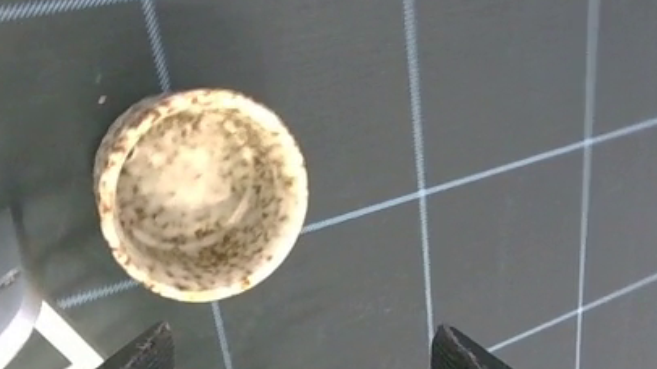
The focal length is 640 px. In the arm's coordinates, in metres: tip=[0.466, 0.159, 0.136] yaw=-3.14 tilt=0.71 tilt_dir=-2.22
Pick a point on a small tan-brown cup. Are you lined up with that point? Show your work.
Small tan-brown cup: at (201, 170)
Spot straight below the gripper: (166, 228)
Error right in the image ≈ 0.015 m
Error up in the image ≈ 0.021 m
Image right, in the arm's axes = (cos(yaw), sin(yaw)) = (cos(-3.14), sin(-3.14)) = (-1.000, -0.002)
Image up, in the arm's axes = (-sin(yaw), cos(yaw)) = (0.002, -1.000)
Move = error right * image right + error up * image up = 0.015 * (-1.000, -0.002) + 0.021 * (0.002, -1.000) = (-0.015, -0.021) m
Target = tip + move = (0.466, 0.159) + (-0.015, -0.021) = (0.451, 0.138) m
Distance to move = sqrt((-0.015)^2 + (-0.021)^2) = 0.026 m
Lined up (within 0.02 m)? 0.026 >= 0.02, so no
